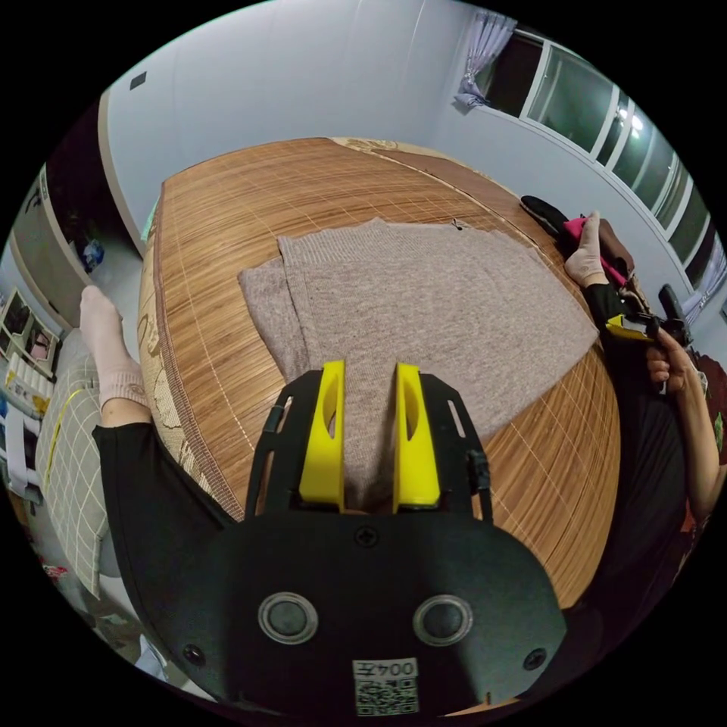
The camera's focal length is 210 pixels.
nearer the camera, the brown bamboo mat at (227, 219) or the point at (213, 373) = the point at (213, 373)
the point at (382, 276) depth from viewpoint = 11 in
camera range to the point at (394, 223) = 14 in
